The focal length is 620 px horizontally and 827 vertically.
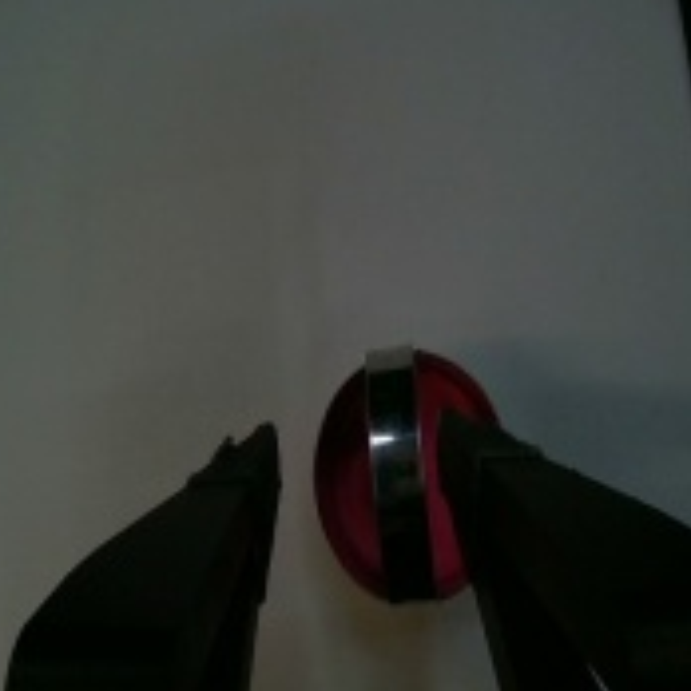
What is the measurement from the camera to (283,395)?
21.8cm

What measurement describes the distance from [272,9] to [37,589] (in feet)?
0.60

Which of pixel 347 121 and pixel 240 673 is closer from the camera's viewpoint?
pixel 240 673

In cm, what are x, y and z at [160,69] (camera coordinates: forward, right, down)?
(24.0, -7.1, -8.0)

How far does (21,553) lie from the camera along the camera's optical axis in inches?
8.84

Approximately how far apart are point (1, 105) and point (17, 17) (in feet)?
0.09

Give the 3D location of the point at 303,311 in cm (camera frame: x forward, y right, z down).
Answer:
(22.1, -1.5, -0.9)

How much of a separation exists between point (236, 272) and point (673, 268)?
5.84 inches

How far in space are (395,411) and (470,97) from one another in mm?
114

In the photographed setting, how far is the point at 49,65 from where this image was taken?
0.25m

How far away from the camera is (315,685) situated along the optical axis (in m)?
0.20

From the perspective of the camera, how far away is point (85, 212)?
0.24 metres

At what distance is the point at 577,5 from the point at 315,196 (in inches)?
4.08

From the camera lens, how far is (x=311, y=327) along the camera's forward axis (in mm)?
220

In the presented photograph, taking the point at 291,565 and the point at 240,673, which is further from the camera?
the point at 291,565

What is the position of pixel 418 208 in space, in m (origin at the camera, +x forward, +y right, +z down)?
(0.220, 0.026, -0.036)

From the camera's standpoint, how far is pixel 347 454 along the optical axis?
0.584 feet

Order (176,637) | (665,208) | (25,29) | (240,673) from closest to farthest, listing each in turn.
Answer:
(176,637), (240,673), (665,208), (25,29)

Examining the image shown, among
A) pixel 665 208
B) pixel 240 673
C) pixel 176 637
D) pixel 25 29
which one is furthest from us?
pixel 25 29

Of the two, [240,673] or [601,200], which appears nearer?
[240,673]

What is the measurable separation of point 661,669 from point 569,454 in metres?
0.14

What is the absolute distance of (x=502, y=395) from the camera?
209 mm

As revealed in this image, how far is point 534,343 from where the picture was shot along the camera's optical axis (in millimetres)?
210
